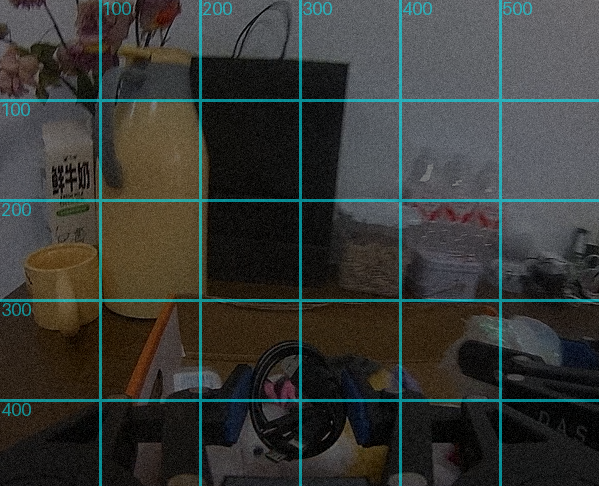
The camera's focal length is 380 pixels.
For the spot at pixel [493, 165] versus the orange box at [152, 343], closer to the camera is the orange box at [152, 343].
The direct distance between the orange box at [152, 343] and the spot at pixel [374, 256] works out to 35.8 cm.
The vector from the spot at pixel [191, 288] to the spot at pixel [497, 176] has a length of 54.3 cm.
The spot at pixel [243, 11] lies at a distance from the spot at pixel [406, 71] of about 29.1 cm.
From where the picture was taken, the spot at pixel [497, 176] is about 60.7 cm away.
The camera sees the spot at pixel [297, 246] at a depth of 54.3 cm.
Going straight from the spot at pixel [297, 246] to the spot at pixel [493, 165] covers 38.4 cm.
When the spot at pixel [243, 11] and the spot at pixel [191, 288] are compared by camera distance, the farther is the spot at pixel [243, 11].
